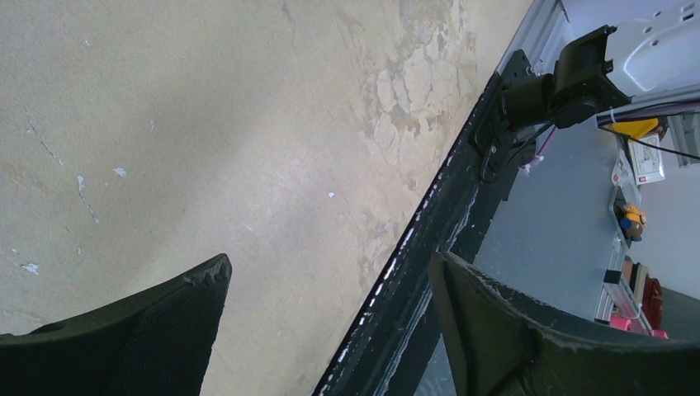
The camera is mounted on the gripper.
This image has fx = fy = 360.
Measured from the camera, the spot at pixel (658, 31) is 328 mm away.
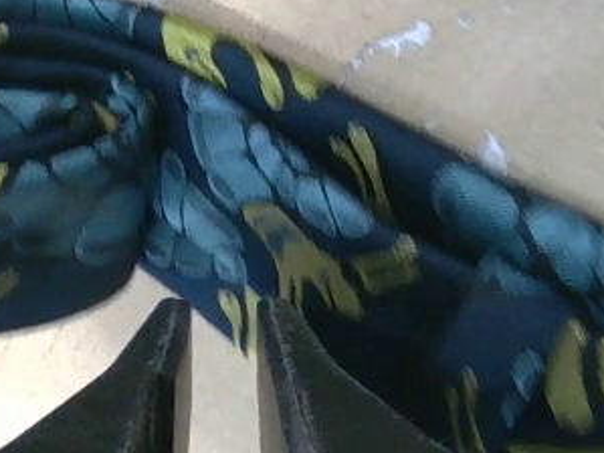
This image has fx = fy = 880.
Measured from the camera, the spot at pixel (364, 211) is 134 mm away.
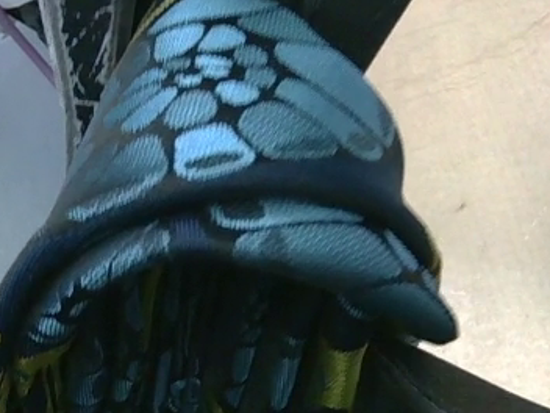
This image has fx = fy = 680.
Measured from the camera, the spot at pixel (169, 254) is 79 mm away.
